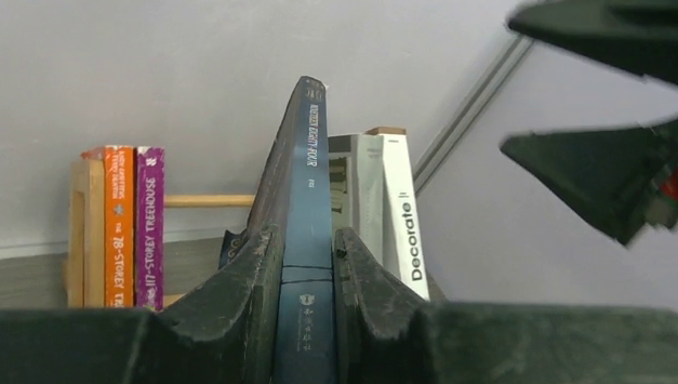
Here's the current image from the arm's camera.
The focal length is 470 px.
Query: What distance is the spot at pixel (91,164) from the camera at?
Result: 36.6 cm
Query: Which is farther away in this picture, the spot at pixel (383,57) or the spot at pixel (97,195)?
Result: The spot at pixel (383,57)
Query: Identify the one closer to the camera: the spot at pixel (44,35) or the spot at pixel (554,121).
Result: The spot at pixel (44,35)
Query: What's the z-distance of the spot at pixel (548,230) from the camera?
Result: 71.7 cm
Query: Work out how far the spot at pixel (221,173) is from the camera's viewpoint.
Result: 63.9 cm
Query: Based on this photo, what's the distance between the spot at pixel (44,35) and the spot at pixel (91,164)?
Result: 13.6 cm
Query: Q: distance between the spot at pixel (221,173) and the spot at pixel (548,230)?
Result: 49.0 cm
